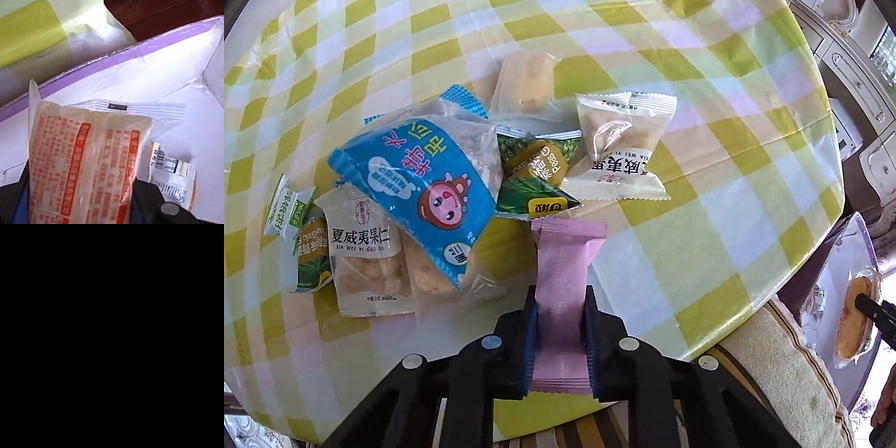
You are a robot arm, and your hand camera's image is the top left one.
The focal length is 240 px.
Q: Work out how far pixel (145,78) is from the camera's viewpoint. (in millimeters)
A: 221 millimeters.
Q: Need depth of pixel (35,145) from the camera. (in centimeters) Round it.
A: 11 centimeters.
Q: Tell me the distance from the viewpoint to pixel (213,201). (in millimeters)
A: 234 millimeters.
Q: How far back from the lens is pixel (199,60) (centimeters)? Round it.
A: 24 centimeters.
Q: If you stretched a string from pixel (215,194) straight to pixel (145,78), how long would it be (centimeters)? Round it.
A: 15 centimeters.
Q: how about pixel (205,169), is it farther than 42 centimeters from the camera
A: No.
